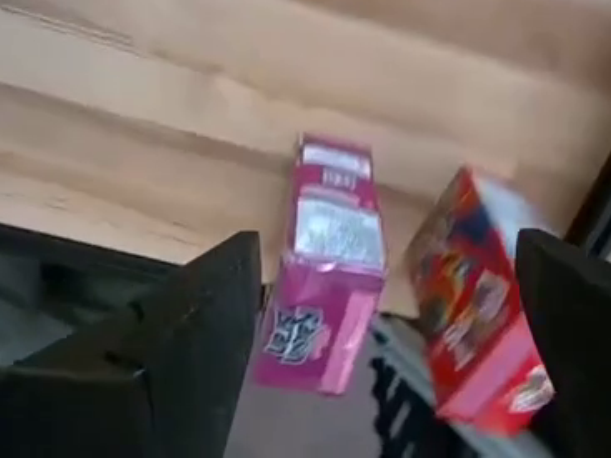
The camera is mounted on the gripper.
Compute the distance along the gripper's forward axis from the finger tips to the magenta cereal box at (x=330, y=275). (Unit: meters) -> roughly 0.082 meters
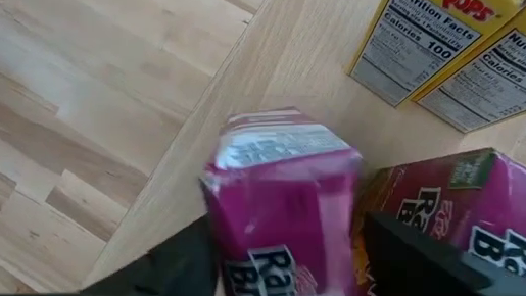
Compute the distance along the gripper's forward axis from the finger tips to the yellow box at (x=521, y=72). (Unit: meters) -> roughly 0.042 meters
